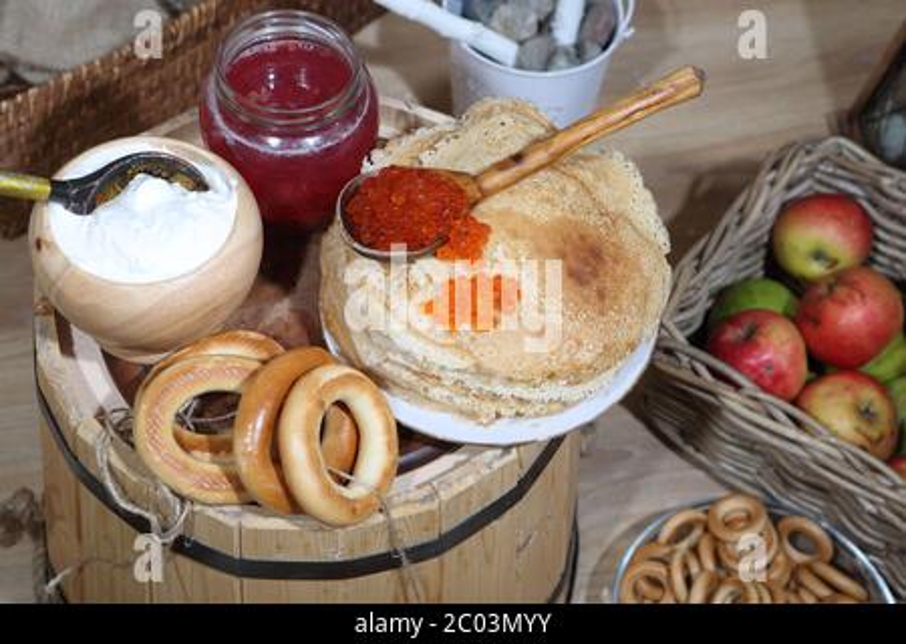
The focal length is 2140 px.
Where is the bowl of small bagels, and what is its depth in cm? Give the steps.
Location: (745, 558)
Edge pixels: (625, 554), (876, 570)
Size in the image = sqrt((876 - 625)^2 + (570 - 554)^2) = 252 px
Real size ≈ 18.9 cm
Depth = focal length * real size / size in the image = 2140 * 18.9 / 252 = 160.5 cm
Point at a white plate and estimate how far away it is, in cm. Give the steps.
Location: (514, 425)
Edge pixels: (397, 417), (639, 377)
Size in the image = sqrt((639 - 397)^2 + (417 - 377)^2) = 245 px
Real size ≈ 15.4 cm
Depth = focal length * real size / size in the image = 2140 * 15.4 / 245 = 134.5 cm
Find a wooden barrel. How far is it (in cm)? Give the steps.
Location: (296, 556)
Edge pixels: (47, 467), (574, 544)
Size in the image = sqrt((574 - 47)^2 + (544 - 467)^2) = 533 px
Real size ≈ 34.1 cm
Depth = focal length * real size / size in the image = 2140 * 34.1 / 533 = 136.9 cm
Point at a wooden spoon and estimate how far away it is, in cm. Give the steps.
Location: (546, 151)
Edge pixels: (349, 240), (703, 75)
Size in the image = sqrt((703 - 349)^2 + (240 - 75)^2) = 391 px
Real size ≈ 25.0 cm
Depth = focal length * real size / size in the image = 2140 * 25.0 / 391 = 136.8 cm
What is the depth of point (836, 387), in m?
1.619
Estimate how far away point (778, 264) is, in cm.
172.9
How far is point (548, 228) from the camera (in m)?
1.355
